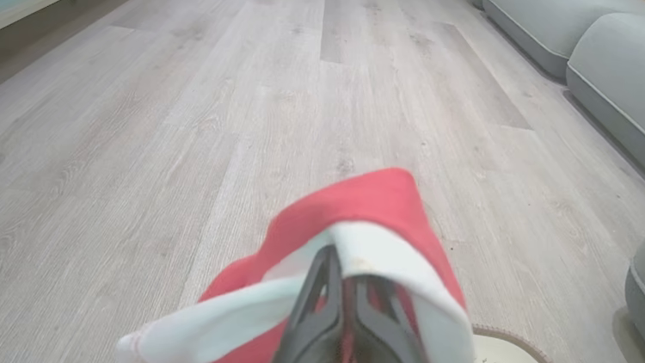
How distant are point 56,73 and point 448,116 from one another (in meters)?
1.158

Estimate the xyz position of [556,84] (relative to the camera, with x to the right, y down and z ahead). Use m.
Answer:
(1.040, -0.435, 1.806)

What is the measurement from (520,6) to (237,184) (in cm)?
195.6

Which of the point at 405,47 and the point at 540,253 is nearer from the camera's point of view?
the point at 540,253

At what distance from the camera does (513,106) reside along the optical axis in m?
1.534

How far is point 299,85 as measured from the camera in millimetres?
1384

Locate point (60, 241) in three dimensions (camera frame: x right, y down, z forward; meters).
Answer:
(-0.446, 0.103, 0.742)

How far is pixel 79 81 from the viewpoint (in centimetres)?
121.0

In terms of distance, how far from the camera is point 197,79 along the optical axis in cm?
131.6

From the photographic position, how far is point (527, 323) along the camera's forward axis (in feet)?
2.305

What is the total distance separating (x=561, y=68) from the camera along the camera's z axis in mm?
1778

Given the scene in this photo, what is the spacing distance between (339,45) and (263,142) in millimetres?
863

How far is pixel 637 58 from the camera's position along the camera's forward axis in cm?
129.5

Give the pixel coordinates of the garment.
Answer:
(364, 212)

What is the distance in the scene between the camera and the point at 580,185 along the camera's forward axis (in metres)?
1.127

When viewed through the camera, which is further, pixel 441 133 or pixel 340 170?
pixel 441 133

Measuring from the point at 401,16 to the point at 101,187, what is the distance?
193.4cm

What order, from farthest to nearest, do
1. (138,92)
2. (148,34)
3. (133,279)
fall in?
(148,34), (138,92), (133,279)
